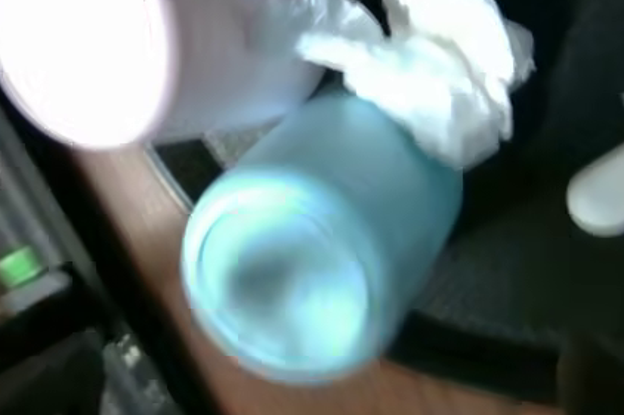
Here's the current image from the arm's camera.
<question>If the light-blue cup near (302,256) tows the pink cup near (82,33) behind it, which way is the pair heading in the image, left or right?
(A) left
(B) right</question>
<answer>B</answer>
<question>Which way do you tap the light-blue cup near (302,256), left or right in this view, to open the gap between it and the pink cup near (82,33)?
(A) right
(B) left</question>
<answer>A</answer>
<question>Ranked by vertical place in the image, with rank 1 nearest the top edge, which of the pink cup near (82,33) or the light-blue cup near (302,256) has the higher-numbered rank?
(A) the pink cup
(B) the light-blue cup</question>
<answer>B</answer>
